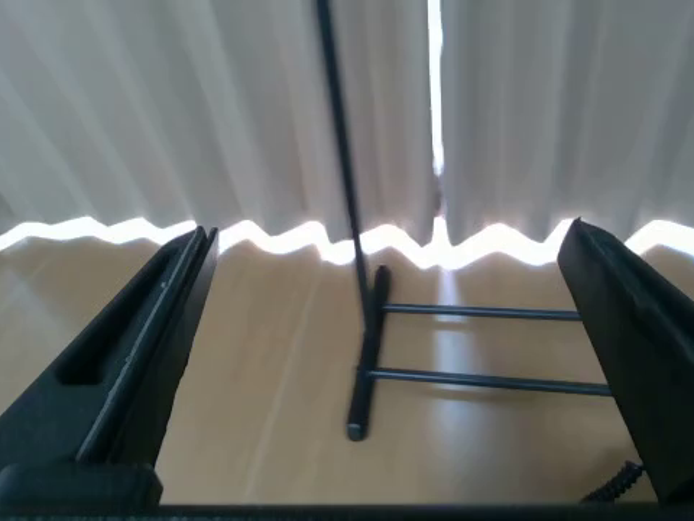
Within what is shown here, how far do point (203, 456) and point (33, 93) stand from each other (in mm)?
887

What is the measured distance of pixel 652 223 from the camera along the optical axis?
962 mm

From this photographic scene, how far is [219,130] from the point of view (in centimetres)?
103.7

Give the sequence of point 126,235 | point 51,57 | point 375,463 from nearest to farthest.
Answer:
point 375,463
point 51,57
point 126,235

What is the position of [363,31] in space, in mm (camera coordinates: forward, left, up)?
(817, -27, 400)

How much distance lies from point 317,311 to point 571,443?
0.54 meters

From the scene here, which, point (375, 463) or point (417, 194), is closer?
point (375, 463)

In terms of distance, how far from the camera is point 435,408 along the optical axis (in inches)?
33.63

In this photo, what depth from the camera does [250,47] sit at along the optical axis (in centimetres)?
88.7

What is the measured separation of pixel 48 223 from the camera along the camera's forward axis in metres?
1.38

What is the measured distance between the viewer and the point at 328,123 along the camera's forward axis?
955 millimetres

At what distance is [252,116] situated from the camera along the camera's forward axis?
1.00 meters

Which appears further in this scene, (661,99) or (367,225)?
(367,225)

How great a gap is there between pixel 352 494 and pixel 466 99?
2.368 ft

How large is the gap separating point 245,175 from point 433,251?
479mm

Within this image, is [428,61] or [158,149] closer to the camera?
[428,61]

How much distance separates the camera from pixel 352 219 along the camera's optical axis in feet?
2.65

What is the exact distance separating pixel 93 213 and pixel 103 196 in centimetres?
8.5

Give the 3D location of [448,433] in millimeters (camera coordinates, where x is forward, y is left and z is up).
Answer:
(820, -176, -302)

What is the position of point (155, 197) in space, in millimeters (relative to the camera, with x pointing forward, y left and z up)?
(1226, 503, 165)

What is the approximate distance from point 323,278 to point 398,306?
0.20 metres

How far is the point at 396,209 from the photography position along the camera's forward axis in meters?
1.08

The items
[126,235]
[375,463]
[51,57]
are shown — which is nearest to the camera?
[375,463]
